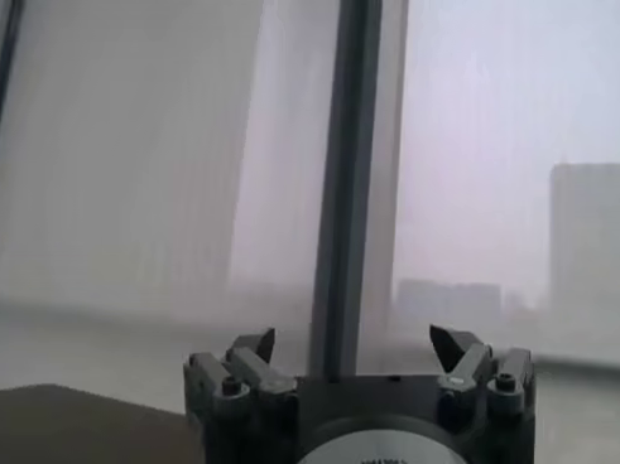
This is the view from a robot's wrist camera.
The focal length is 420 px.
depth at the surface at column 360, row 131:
901mm
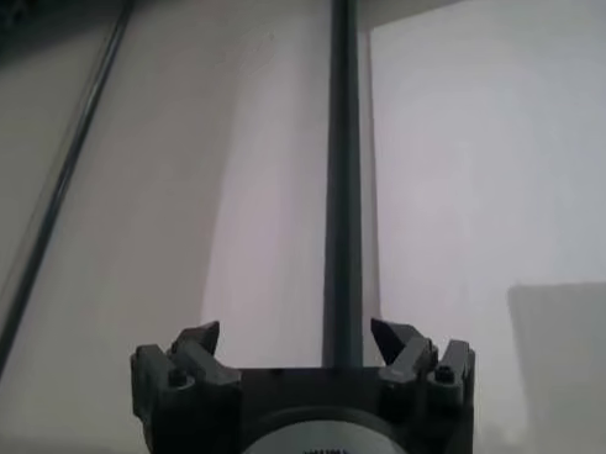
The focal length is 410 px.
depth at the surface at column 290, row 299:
1124mm
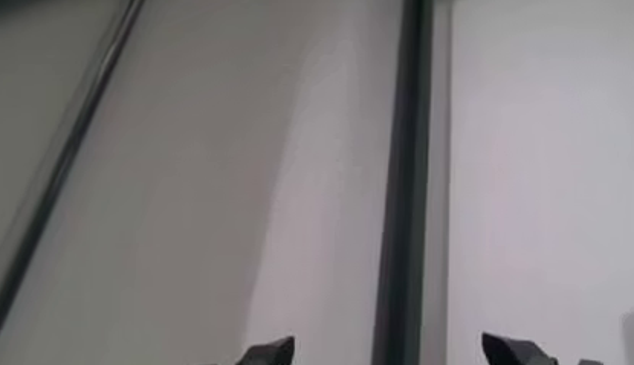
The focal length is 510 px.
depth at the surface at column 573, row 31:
1303mm
